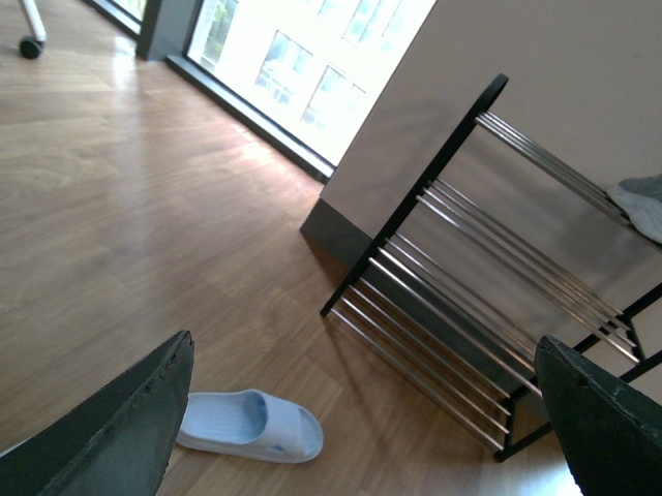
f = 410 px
**At what distance from the camera does the spot at pixel [227, 116] appear? I need it in centimeters. Roughly is fine. Number only.**
155

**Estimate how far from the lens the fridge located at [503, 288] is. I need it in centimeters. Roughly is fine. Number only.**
not in frame

**Estimate, in the real 3D scene, the distance from the spot at pixel [49, 265] to the spot at pixel [146, 262]. I need it in centimeters. Roughly is fine. Number only.**
16

**At which pixel can you see a rack, and how far away, in centimeters?**
[414, 197], 72 cm

